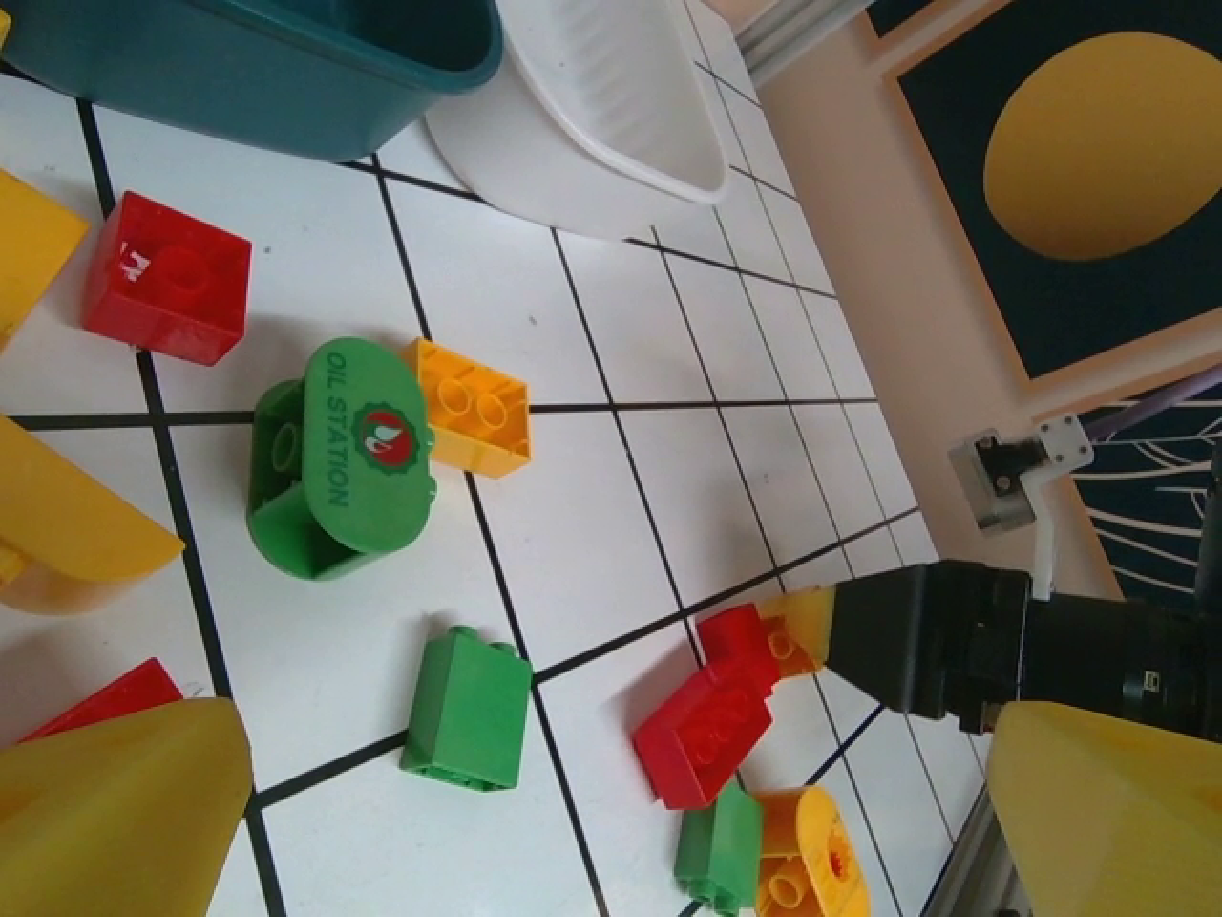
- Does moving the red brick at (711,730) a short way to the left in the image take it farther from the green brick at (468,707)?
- No
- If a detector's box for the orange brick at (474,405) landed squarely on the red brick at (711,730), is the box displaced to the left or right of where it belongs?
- Right
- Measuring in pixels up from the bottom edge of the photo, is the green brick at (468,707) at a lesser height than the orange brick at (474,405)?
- Yes
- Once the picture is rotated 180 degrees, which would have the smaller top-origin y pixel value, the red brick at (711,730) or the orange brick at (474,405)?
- The red brick
